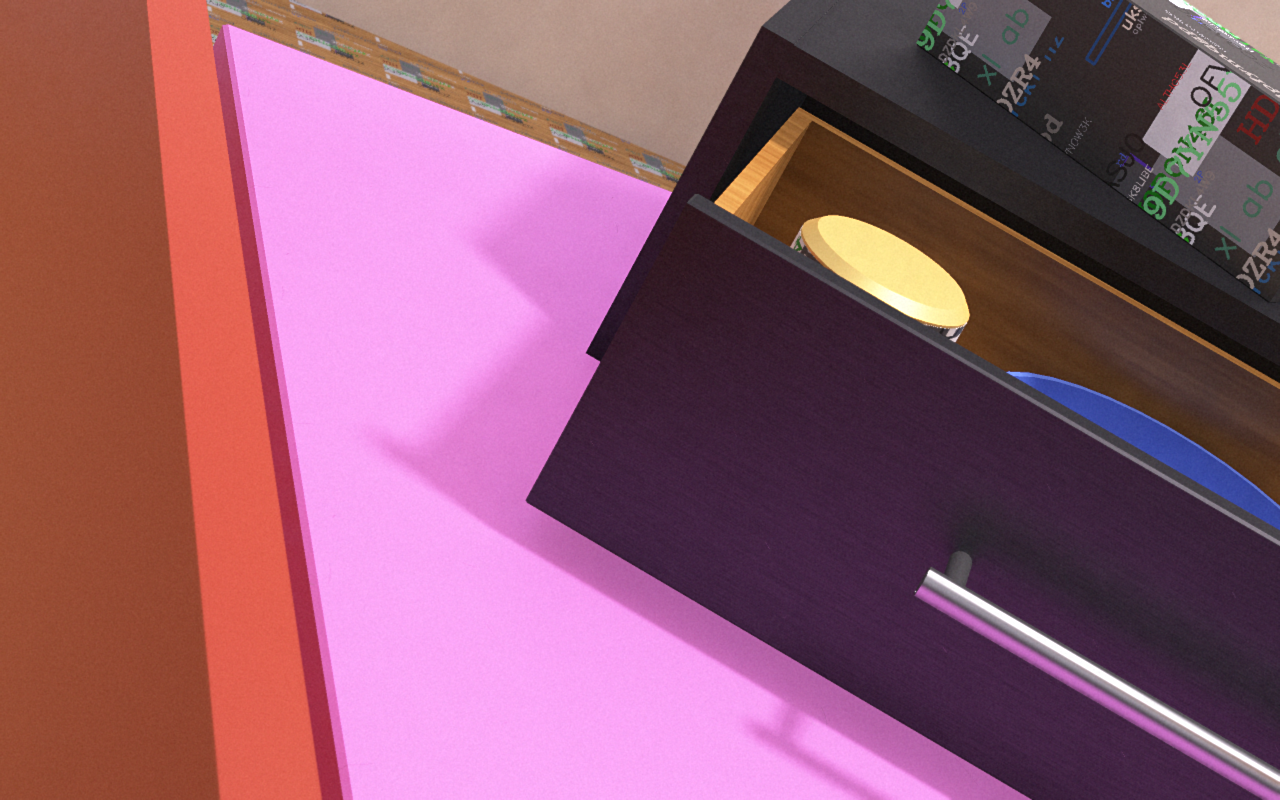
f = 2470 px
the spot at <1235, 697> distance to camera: 32.1 in
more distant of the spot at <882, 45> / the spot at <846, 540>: the spot at <882, 45>
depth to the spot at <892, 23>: 42.5 in
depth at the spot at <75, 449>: 25.0 in
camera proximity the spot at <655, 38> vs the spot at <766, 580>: the spot at <766, 580>
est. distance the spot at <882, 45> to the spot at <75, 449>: 19.6 in
